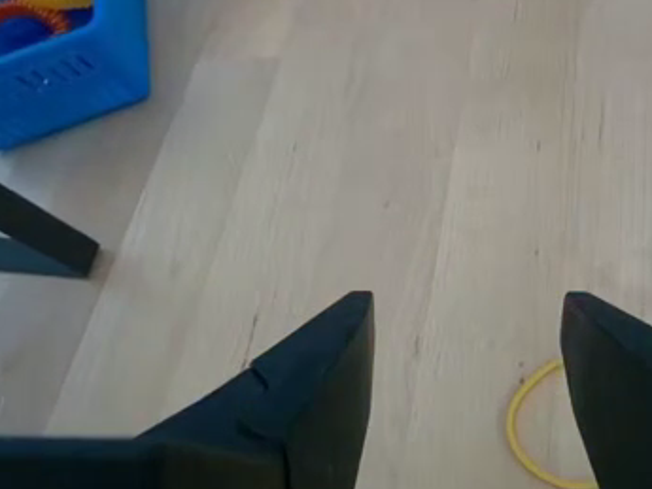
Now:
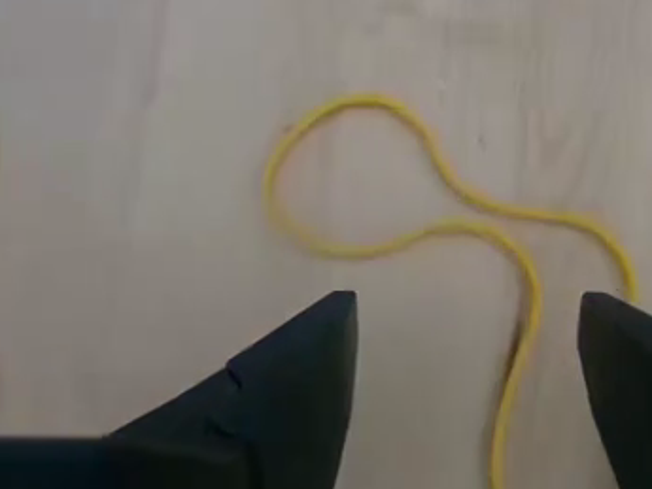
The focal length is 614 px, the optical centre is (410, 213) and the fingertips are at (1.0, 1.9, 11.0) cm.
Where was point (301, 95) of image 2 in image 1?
[530, 353]
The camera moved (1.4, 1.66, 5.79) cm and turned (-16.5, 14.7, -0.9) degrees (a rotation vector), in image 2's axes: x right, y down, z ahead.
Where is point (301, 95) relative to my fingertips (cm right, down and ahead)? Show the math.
Same point in image 1: (530, 353)
Lens distortion: small
Without the rotation = (530, 353) rotated by (16.5, -14.7, 0.9) degrees = (368, 173)
Disparity in y = 173 - 95 = 78 px
Pixels from centre = 173 - 213 = -40 px
Depth = (focal length * move down - pixels from centre * move ahead) / disparity = (614 * 1.66 - (-40) * 5.79) / 78 = (1019.24 - (-231.6)) / 78 = 1250.84 / 78 = 16.0 cm
Right of the camera = (x - centre x) * depth / focal length = (301 - 410) * 16.0 / 614 = -2.8 cm
Down from the camera = (y - centre y) * depth / focal length = (95 - 213) * 16.0 / 614 = -3.1 cm
Offset = (right, down, depth) - fingertips = (-2.8, -3.1, 16.0) - (1.0, 1.9, 11.0) = (-3.8, -5.0, 5.0) cm
Between the fingers? no
